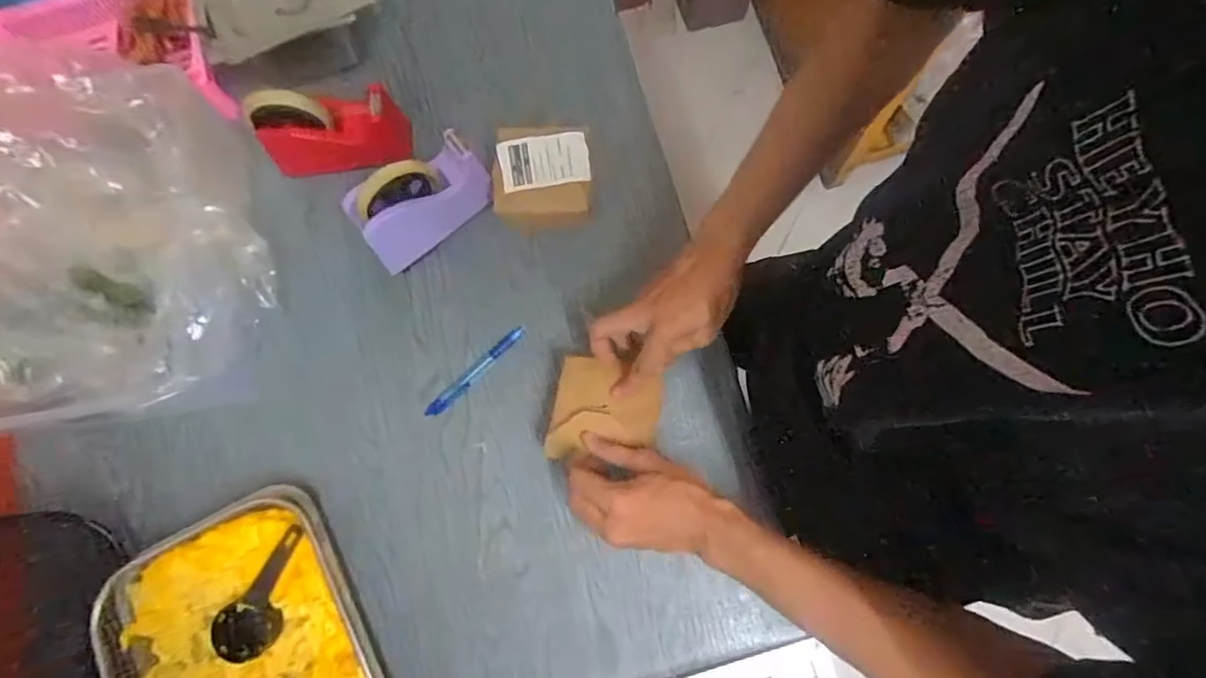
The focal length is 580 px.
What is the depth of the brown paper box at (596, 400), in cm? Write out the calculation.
Endpoints: (551, 408), (661, 408)
Actual span ≈ 10.5 cm
Apparent span = 661 - 551 = 110 px
Depth = focal length * actual span / apparent span = 580 * 10.5 / 110 = 55.4 cm
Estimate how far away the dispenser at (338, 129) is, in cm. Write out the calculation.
Endpoints: (254, 135), (410, 123)
Actual span ≈ 17.6 cm
Apparent span = sqrt((410 - 254)^2 + (135 - 123)^2) = 156 px
Depth = focal length * actual span / apparent span = 580 * 17.6 / 156 = 65.4 cm
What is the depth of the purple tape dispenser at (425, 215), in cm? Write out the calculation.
Endpoints: (364, 241), (479, 160)
Actual span ≈ 15.1 cm
Apparent span = sqrt((479 - 364)^2 + (241 - 160)^2) = 141 px
Depth = focal length * actual span / apparent span = 580 * 15.1 / 141 = 62.1 cm
